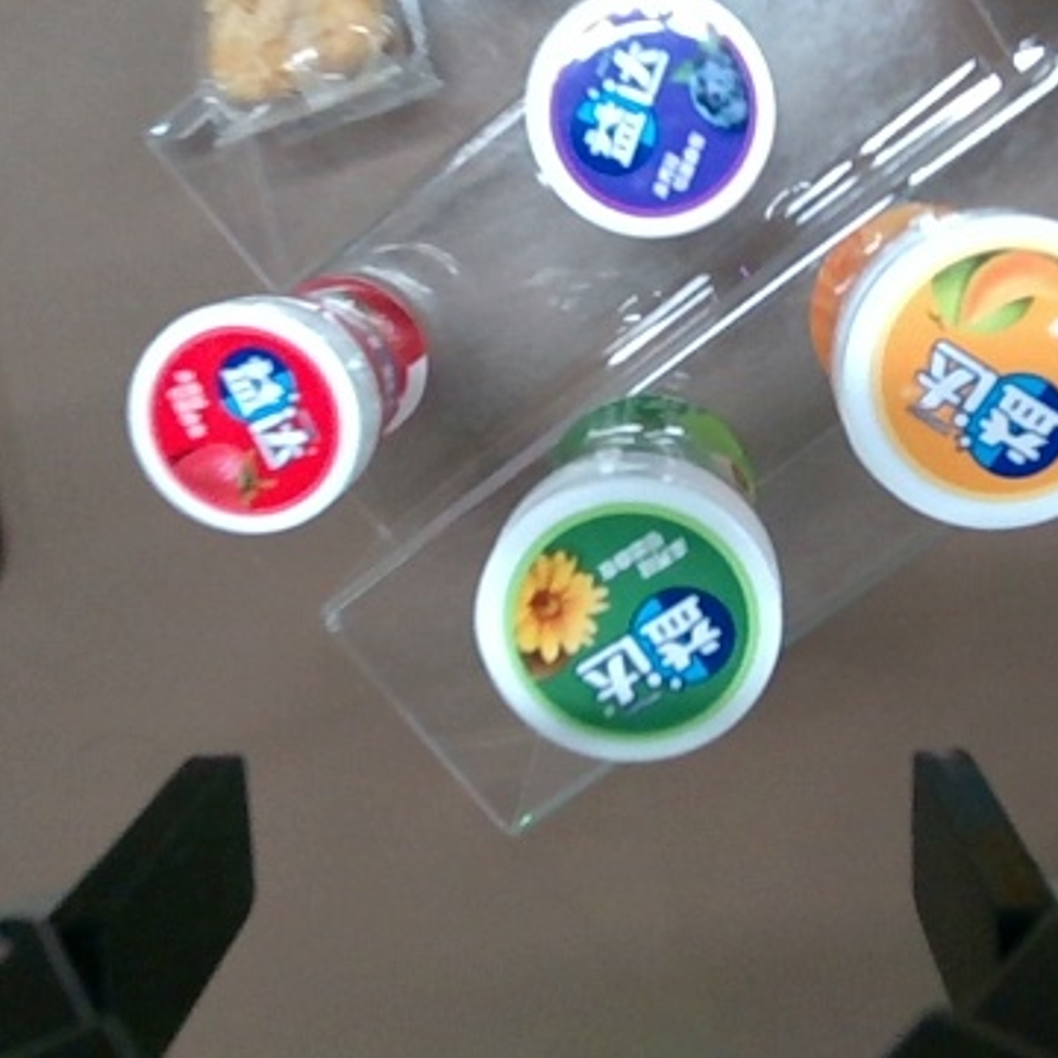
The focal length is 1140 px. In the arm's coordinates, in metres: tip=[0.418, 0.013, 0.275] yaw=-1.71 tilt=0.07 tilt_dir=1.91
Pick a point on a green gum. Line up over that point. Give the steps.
Green gum: pixel (627, 609)
Spot straight below the gripper: (625, 628)
Gap right in the picture ≈ -0.001 m
Gap up in the picture ≈ 0.004 m
Picture right, in the arm's axes = (cos(yaw), sin(yaw)) = (cos(-1.71), sin(-1.71)) = (-0.139, -0.990)
Picture up, in the arm's axes = (-sin(yaw), cos(yaw)) = (0.990, -0.139)
Move = gap right × picture right + gap up × picture up = -0.001 × (-0.139, -0.990) + 0.004 × (0.990, -0.139) = (0.004, 0.000) m
Goal = tip + move = (0.418, 0.013) + (0.004, 0.000) = (0.422, 0.013) m
Distance to move = √(0.004² + 0.000²) = 0.004 m
Already lined up (within 0.02 m)? 0.004 < 0.02, so yes
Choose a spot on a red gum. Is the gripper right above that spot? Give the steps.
Red gum: pixel (263, 407)
Spot straight below the gripper: (625, 628)
Gap right in the picture ≈ -0.090 m
Gap up in the picture ≈ 0.030 m
Picture right, in the arm's axes = (cos(yaw), sin(yaw)) = (cos(-1.71), sin(-1.71)) = (-0.139, -0.990)
Picture up, in the arm's axes = (-sin(yaw), cos(yaw)) = (0.990, -0.139)
Move = gap right × picture right + gap up × picture up = -0.090 × (-0.139, -0.990) + 0.030 × (0.990, -0.139) = (0.042, 0.085) m
Goal = tip + move = (0.418, 0.013) + (0.042, 0.085) = (0.460, 0.098) m
Distance to move = √(0.042² + 0.085²) = 0.095 m
Lined up (within 0.02 m)? 0.095 ≥ 0.02, so no
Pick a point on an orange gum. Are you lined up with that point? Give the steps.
Orange gum: pixel (1000, 365)
Spot straight below the gripper: (625, 628)
Gap right in the picture ≈ 0.064 m
Gap up in the picture ≈ 0.047 m
Picture right, in the arm's axes = (cos(yaw), sin(yaw)) = (cos(-1.71), sin(-1.71)) = (-0.139, -0.990)
Picture up, in the arm's axes = (-sin(yaw), cos(yaw)) = (0.990, -0.139)
Move = gap right × picture right + gap up × picture up = 0.064 × (-0.139, -0.990) + 0.047 × (0.990, -0.139) = (0.038, -0.070) m
Goal = tip + move = (0.418, 0.013) + (0.038, -0.070) = (0.456, -0.057) m
Distance to move = √(0.038² + (-0.070)²) = 0.080 m
Lined up (within 0.02 m)? 0.080 ≥ 0.02, so no
